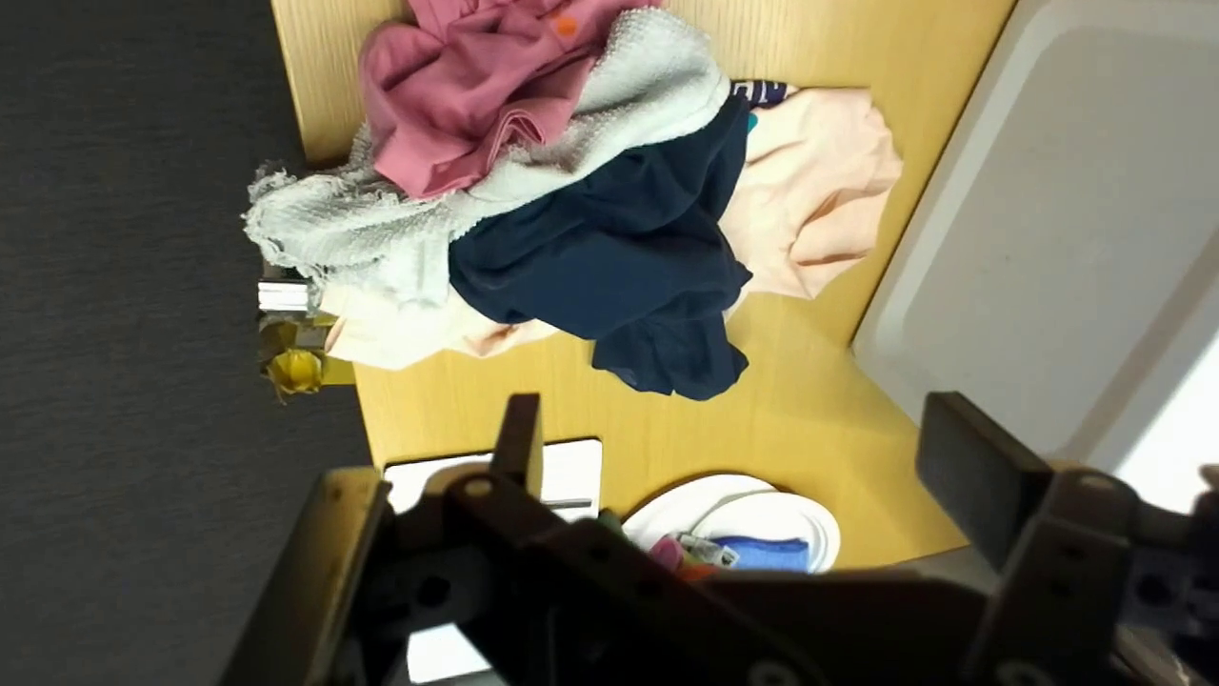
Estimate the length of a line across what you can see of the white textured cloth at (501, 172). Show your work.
Actual size ≈ 31.1 cm
Edges: (290, 266), (723, 75)
Apparent size = √((723 − 290)² + (266 − 75)²) = 473 px
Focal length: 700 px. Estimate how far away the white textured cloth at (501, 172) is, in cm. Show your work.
Distance = focal length × actual size ÷ apparent size = 700 × 31.1 ÷ 473 = 46.0 cm
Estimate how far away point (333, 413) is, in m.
1.48
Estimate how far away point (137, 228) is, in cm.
121.0
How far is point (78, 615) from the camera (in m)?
1.55
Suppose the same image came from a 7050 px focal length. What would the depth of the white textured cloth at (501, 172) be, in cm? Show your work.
Distance = focal length × actual size ÷ apparent size = 7050 × 31.1 ÷ 473 = 463.5 cm
